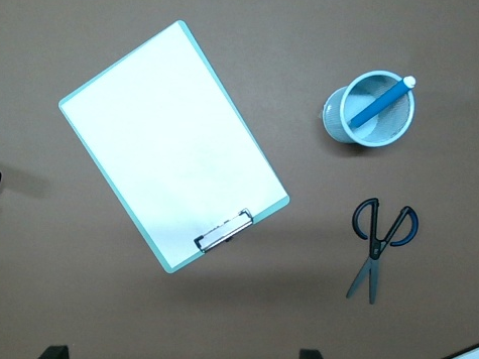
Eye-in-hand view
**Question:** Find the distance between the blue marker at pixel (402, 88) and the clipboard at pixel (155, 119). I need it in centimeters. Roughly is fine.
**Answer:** 33 cm

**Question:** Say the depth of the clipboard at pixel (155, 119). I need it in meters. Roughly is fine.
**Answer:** 0.58 m

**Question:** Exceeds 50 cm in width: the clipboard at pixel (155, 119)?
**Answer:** no

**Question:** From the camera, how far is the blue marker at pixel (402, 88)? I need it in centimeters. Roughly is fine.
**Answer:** 45 cm

